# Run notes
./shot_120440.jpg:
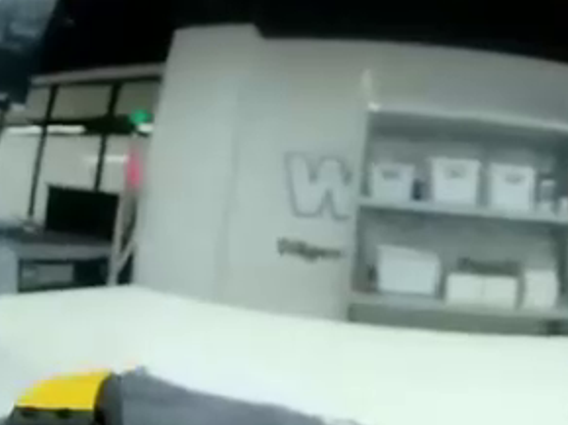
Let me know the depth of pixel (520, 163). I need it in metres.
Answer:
That's 2.68m.
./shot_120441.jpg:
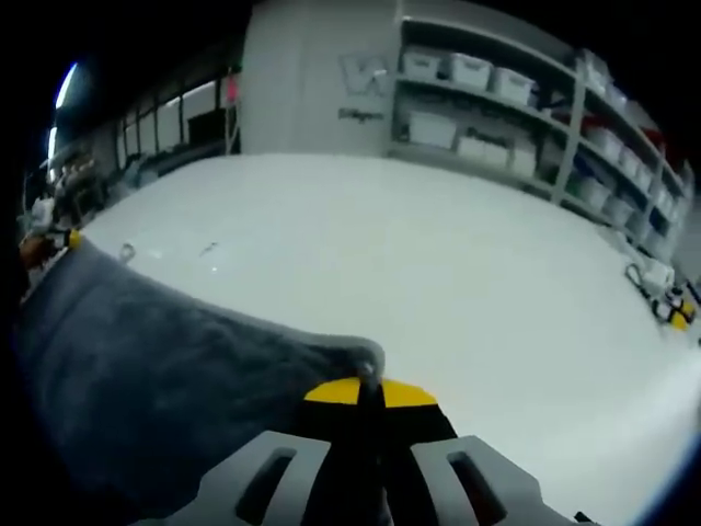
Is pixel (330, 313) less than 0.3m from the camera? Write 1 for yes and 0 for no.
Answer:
1
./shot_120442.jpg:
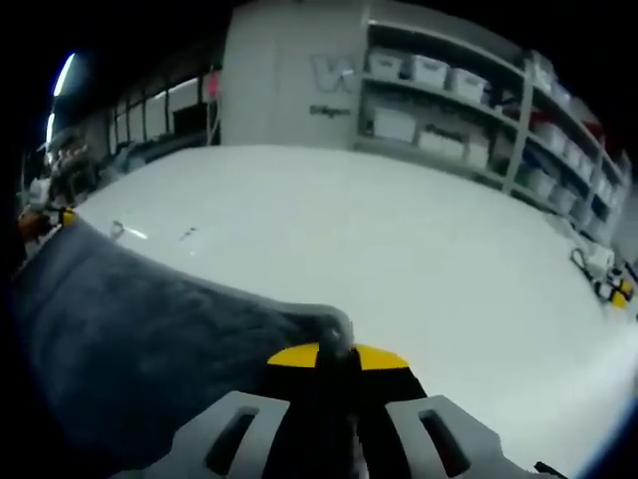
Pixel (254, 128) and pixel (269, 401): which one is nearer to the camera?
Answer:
Pixel (269, 401), it seems.
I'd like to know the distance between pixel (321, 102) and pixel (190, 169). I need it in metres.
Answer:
2.05m
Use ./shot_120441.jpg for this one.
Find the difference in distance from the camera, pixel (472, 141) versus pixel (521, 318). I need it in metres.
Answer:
Pixel (472, 141) sits 1.43m further back.
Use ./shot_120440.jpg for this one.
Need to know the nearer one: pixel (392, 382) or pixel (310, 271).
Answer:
Should be pixel (392, 382).
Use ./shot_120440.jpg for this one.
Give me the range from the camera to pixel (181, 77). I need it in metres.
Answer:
Around 3.20m.
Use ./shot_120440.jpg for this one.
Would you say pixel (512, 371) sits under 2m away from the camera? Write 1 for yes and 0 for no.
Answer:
1
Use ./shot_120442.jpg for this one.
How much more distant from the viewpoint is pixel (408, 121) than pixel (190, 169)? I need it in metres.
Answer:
Approximately 1.12m.
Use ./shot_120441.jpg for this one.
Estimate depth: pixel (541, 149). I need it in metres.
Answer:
About 1.65m from the camera.
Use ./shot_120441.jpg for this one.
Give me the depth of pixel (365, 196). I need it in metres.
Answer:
I'd estimate 0.36m.
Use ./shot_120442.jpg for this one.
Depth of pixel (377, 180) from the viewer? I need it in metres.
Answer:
Somewhere near 0.42m.
